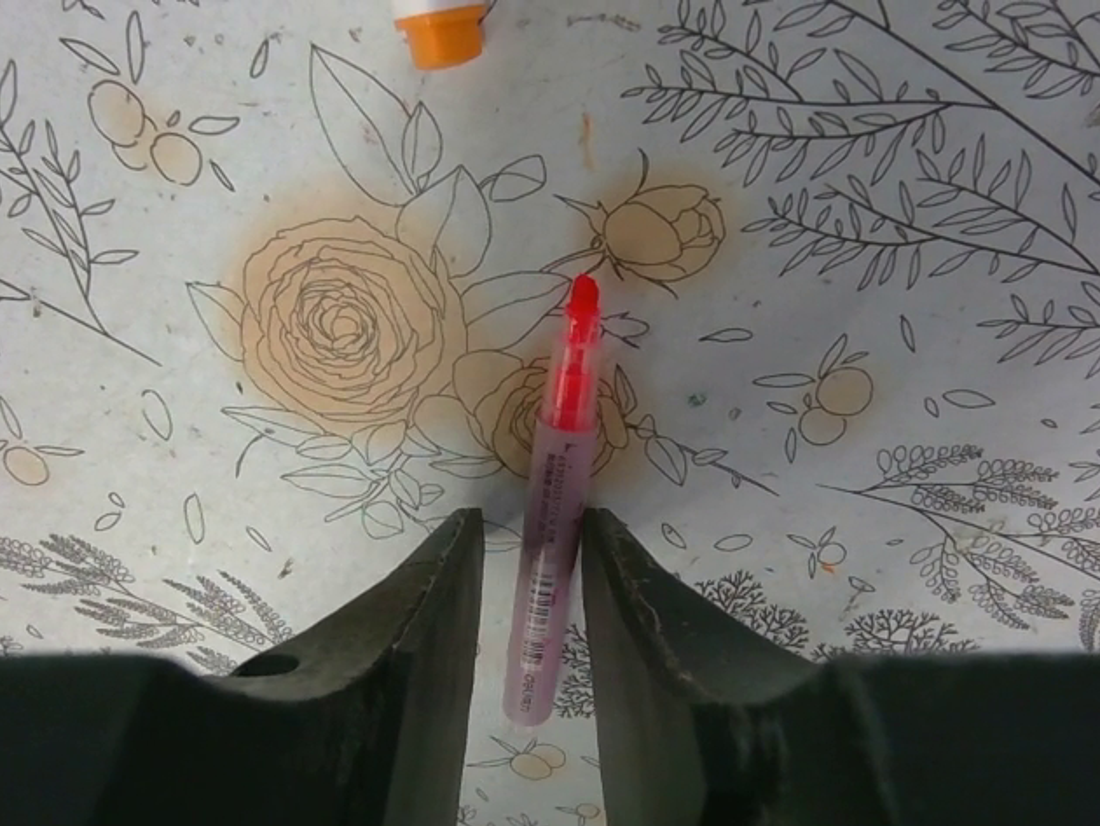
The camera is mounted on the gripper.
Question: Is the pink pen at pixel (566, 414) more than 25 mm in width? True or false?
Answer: false

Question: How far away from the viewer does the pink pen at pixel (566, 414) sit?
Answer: Roughly 13.6 cm from the viewpoint.

